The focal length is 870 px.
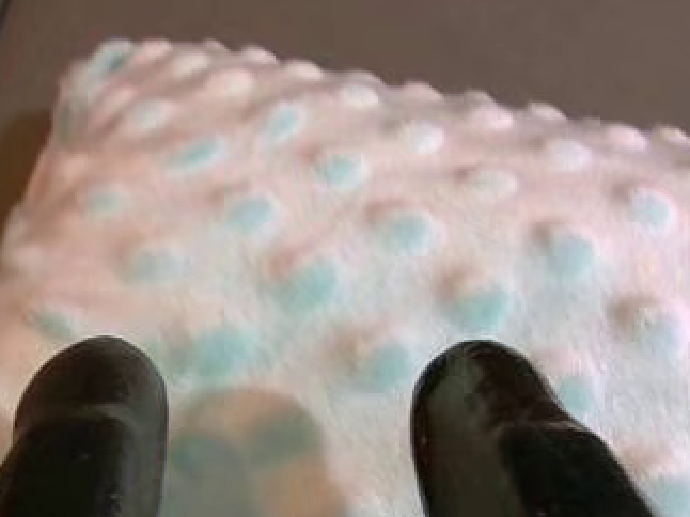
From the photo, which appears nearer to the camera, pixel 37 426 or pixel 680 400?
pixel 37 426

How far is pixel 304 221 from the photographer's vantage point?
176 millimetres

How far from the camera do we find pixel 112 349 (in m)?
0.097

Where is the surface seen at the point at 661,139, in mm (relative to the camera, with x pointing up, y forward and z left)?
(28, 221, -75)

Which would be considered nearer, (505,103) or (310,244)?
(310,244)

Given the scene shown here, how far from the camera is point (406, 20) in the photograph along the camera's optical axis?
34.4 cm

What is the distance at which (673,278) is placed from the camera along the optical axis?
17.1 centimetres

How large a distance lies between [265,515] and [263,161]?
89 mm

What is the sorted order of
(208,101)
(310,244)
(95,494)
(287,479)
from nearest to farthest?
(95,494) → (287,479) → (310,244) → (208,101)

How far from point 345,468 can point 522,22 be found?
0.863ft

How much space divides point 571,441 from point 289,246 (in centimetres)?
9.8

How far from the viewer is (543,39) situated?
0.349m

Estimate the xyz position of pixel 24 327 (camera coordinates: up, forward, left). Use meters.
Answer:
(-0.013, 0.161, 0.062)

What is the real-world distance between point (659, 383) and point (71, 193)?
0.131 m

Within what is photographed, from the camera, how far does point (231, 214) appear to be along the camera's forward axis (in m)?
0.177

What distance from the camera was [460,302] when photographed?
16.3cm

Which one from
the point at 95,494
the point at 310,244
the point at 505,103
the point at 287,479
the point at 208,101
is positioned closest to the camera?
the point at 95,494

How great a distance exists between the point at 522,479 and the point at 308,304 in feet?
0.297

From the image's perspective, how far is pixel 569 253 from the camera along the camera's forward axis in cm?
17.2

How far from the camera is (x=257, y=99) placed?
217 millimetres

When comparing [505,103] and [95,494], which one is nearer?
[95,494]

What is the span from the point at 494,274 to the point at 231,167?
0.205ft

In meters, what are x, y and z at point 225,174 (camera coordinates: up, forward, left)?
(0.018, 0.189, 0.026)
